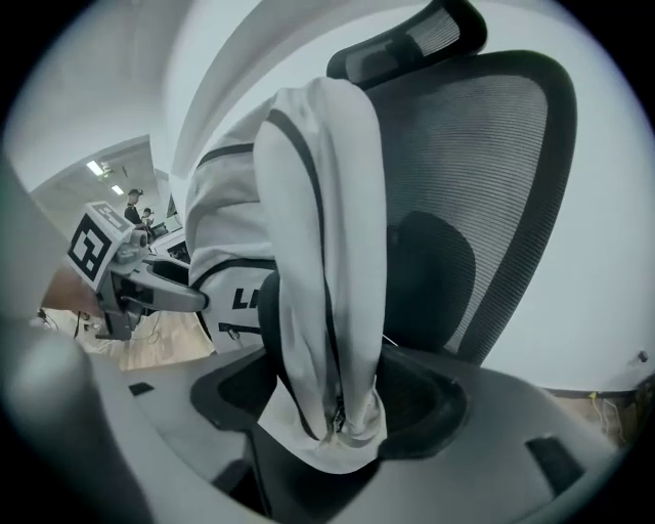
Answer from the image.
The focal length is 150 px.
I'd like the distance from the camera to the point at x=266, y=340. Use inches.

around 3 inches

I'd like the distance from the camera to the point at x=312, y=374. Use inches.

around 3 inches

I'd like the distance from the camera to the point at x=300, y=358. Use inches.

around 3 inches

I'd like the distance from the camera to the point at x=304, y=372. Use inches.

around 3 inches

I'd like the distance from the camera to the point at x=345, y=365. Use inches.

around 3 inches

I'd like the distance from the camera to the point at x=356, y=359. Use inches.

around 3 inches

